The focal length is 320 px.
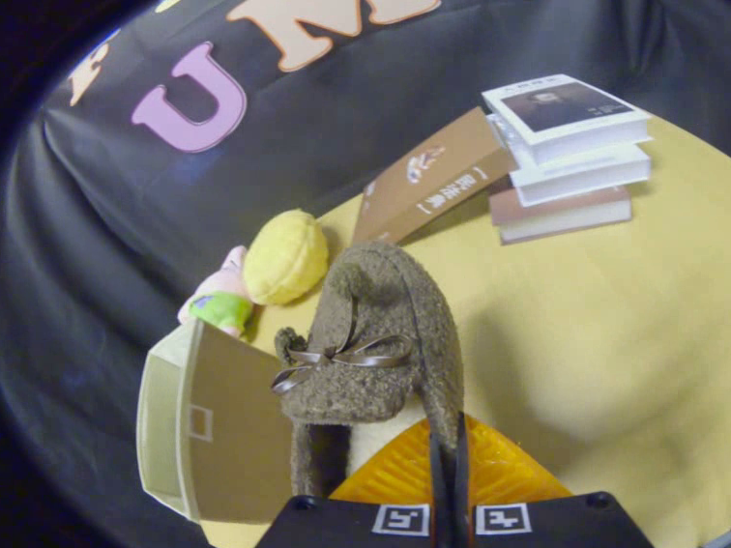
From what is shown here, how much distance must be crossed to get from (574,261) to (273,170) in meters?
0.694

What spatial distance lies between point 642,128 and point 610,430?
1.255ft

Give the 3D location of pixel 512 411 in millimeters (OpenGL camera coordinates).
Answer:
(130, -147, -245)

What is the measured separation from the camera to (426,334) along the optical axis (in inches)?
5.61

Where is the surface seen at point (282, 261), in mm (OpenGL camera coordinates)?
(-127, 23, -472)

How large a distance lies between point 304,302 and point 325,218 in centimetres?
22.9

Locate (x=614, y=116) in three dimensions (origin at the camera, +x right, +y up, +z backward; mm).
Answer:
(267, 228, -242)

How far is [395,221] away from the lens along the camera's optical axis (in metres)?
0.418

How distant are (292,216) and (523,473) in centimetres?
52.9

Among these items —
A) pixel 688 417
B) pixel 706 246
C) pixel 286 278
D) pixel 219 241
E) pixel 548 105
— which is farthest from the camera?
pixel 219 241

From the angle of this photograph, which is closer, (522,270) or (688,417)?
(688,417)

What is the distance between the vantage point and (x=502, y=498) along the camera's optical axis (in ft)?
0.209

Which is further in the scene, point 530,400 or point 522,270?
point 522,270

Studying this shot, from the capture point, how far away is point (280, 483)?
0.912 ft

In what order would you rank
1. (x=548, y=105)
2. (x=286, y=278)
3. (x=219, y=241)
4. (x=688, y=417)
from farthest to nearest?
(x=219, y=241), (x=286, y=278), (x=548, y=105), (x=688, y=417)

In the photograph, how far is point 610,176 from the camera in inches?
10.16

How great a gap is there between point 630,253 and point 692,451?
0.819 feet

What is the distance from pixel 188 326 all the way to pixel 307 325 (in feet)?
0.642

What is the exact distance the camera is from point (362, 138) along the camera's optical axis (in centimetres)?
67.2

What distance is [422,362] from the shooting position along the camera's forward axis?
0.442 ft

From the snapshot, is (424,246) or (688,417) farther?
(424,246)

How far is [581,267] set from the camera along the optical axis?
0.921ft

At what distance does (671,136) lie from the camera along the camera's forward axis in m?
0.275
